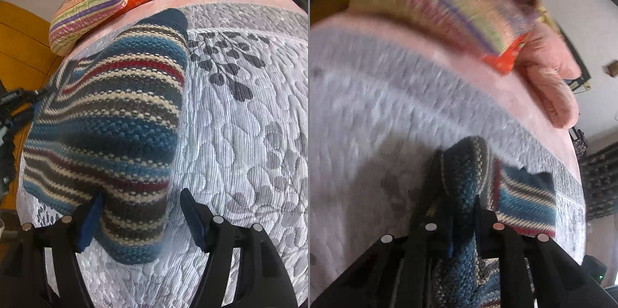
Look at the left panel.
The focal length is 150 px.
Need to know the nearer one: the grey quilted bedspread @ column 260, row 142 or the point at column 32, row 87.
The grey quilted bedspread @ column 260, row 142 is closer.
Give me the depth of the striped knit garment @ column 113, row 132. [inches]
I'd say 3.7 inches.
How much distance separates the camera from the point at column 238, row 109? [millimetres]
It's 116 millimetres away.
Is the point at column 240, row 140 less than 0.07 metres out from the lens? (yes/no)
no
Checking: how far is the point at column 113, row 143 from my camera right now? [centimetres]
The camera is 9.7 centimetres from the point at column 113, row 143.
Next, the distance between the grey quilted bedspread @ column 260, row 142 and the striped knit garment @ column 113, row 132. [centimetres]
Approximately 12.0 centimetres.
